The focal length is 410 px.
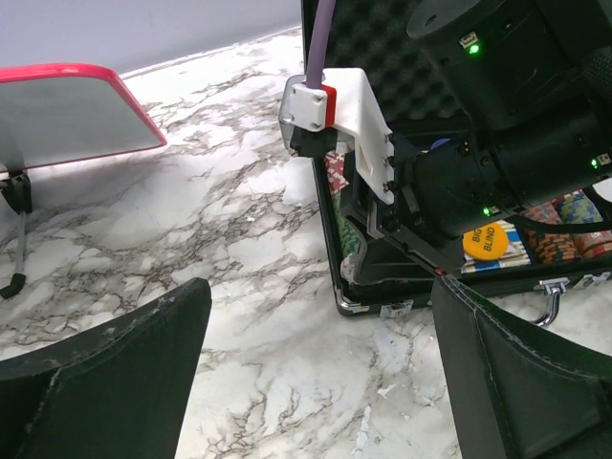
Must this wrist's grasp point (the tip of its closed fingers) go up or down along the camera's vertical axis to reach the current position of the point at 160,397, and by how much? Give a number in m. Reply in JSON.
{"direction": "down", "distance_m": 0.022}

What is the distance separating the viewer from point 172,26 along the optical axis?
0.59 m

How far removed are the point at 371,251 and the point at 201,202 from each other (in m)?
0.24

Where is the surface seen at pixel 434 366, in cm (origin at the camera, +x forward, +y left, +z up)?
(35.9, -11.5, -12.3)

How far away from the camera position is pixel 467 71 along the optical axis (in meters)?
0.18

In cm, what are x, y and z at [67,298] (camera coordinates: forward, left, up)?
(41.1, 22.5, -6.6)

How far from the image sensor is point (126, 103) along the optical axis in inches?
11.17

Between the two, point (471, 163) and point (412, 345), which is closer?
point (471, 163)

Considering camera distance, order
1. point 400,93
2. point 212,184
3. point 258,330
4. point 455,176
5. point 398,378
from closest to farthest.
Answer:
1. point 455,176
2. point 398,378
3. point 258,330
4. point 400,93
5. point 212,184

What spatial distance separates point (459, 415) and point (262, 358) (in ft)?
0.90

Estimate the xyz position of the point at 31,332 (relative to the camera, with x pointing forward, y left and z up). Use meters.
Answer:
(0.393, 0.247, -0.093)

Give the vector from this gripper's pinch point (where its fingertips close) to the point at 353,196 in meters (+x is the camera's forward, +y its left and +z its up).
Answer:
(0.094, -0.022, 0.040)

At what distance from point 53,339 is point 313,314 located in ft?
0.76

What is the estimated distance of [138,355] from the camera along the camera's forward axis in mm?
97

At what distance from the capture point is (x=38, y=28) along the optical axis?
528 mm

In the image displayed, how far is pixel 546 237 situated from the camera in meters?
0.38

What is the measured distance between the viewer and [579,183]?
0.20 meters

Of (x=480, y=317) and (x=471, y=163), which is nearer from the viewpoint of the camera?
(x=480, y=317)

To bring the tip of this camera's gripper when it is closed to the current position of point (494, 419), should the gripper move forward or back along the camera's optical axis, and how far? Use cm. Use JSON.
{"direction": "back", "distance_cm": 6.1}

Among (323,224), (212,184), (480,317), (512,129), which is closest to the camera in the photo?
(480,317)

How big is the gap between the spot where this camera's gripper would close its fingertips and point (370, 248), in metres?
0.15

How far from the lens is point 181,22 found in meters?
0.59

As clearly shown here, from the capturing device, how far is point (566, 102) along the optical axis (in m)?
0.19

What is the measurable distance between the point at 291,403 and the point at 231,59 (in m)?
0.49

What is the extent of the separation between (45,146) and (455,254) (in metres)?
0.35

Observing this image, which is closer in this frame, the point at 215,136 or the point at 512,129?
the point at 512,129

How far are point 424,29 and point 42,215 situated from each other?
447mm
